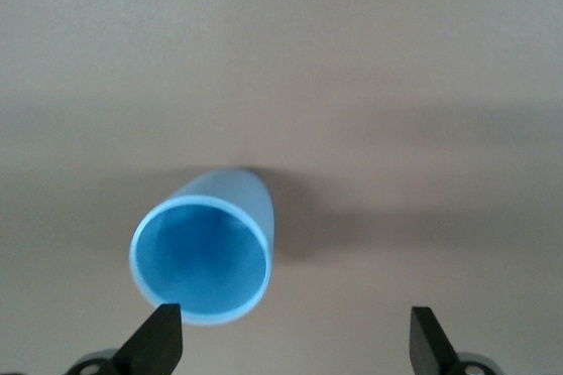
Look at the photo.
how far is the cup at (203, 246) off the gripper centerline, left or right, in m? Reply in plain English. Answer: Lining my fingers up with the cup at (203, 246) takes a sideways move of 0.08 metres left.
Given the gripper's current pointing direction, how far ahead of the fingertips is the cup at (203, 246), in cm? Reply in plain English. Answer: The forward offset of the cup at (203, 246) from the gripper's fingertips along the gripper's axis is 13 centimetres.
